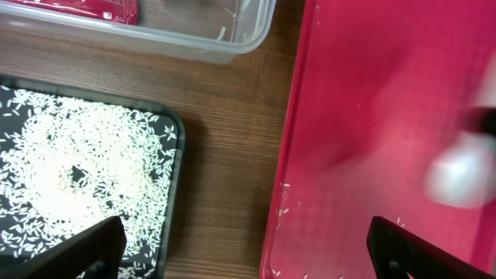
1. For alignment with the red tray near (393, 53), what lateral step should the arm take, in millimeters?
right by 159
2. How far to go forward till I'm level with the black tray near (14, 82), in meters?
0.139
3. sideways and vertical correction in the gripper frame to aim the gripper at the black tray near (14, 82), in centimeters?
left by 19.7, up by 2.3
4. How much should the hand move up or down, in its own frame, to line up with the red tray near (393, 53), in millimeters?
up by 37
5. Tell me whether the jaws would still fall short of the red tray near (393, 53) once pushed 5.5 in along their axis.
yes
